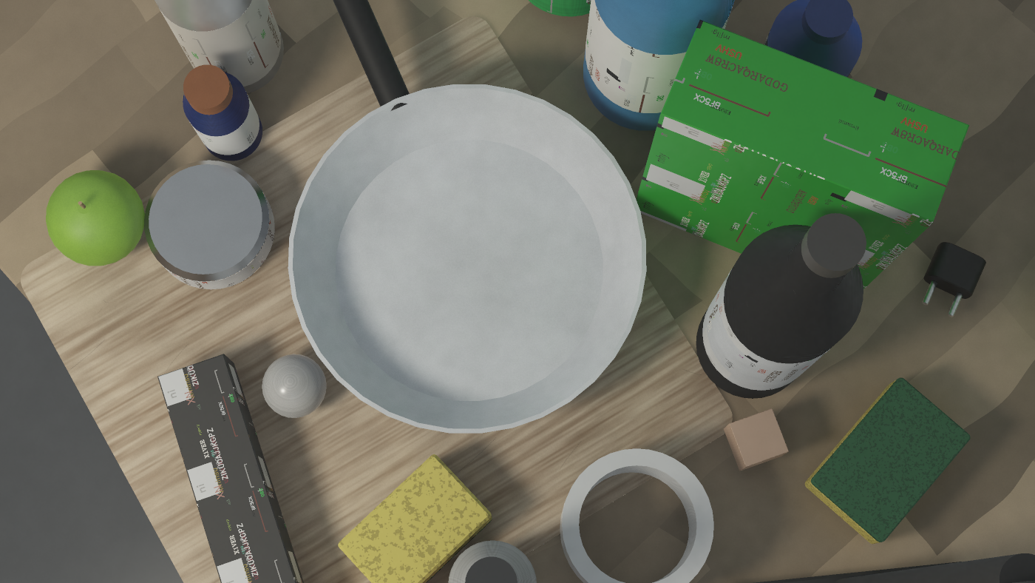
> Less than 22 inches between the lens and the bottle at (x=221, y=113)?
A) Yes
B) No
B
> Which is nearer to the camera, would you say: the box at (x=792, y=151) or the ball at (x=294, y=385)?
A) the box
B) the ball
A
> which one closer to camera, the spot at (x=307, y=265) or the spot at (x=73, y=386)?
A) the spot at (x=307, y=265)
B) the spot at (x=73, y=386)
A
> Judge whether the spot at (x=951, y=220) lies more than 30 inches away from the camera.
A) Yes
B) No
A
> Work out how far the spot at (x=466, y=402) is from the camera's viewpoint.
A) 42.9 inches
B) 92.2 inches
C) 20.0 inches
A
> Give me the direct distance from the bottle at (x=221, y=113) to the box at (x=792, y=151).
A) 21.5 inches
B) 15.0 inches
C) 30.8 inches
B
